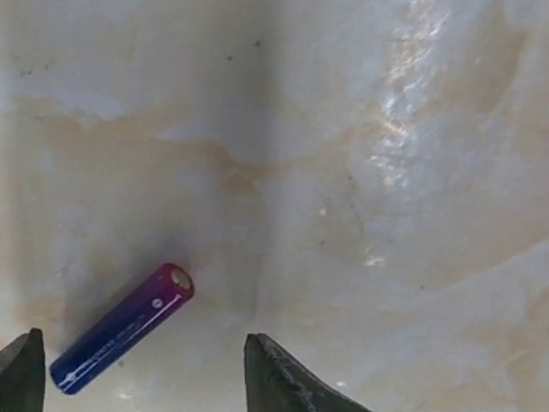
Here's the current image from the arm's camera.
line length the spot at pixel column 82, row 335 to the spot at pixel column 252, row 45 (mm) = 81
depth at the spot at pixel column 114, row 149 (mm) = 135
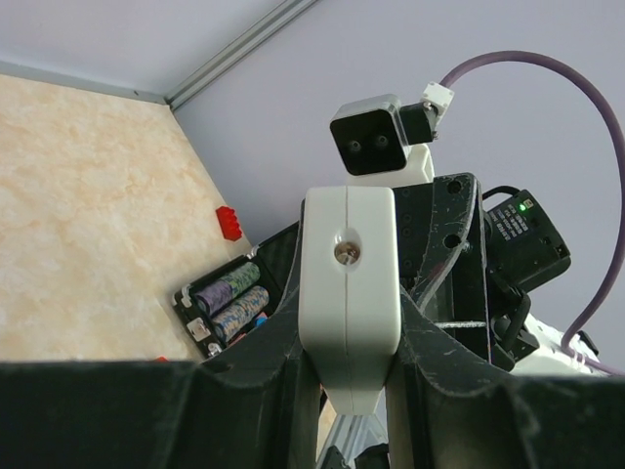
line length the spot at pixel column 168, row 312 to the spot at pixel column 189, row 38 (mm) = 496
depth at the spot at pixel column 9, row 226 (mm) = 472
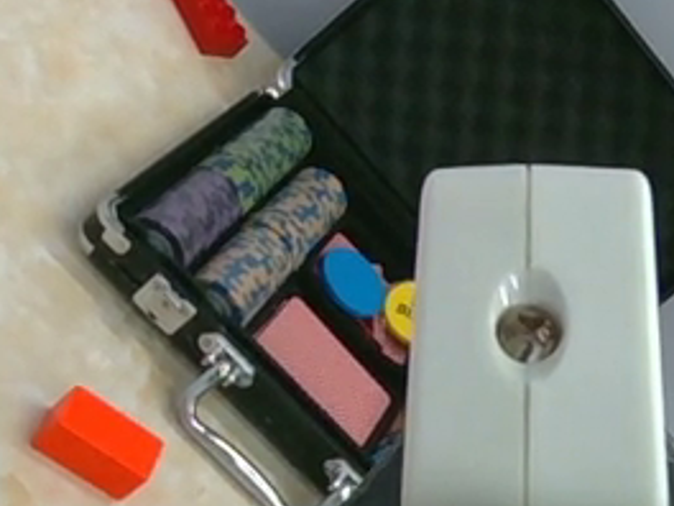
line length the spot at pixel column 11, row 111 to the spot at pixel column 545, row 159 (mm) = 345
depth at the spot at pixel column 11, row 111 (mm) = 649
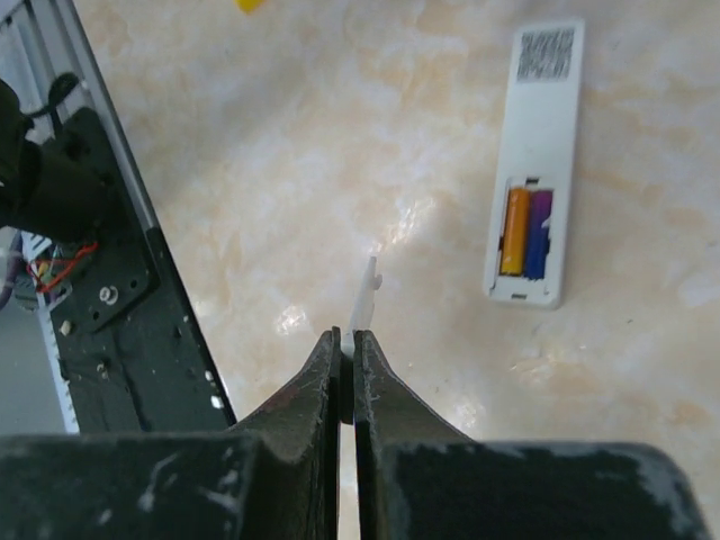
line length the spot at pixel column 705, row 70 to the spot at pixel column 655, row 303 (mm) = 119
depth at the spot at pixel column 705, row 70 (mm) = 235
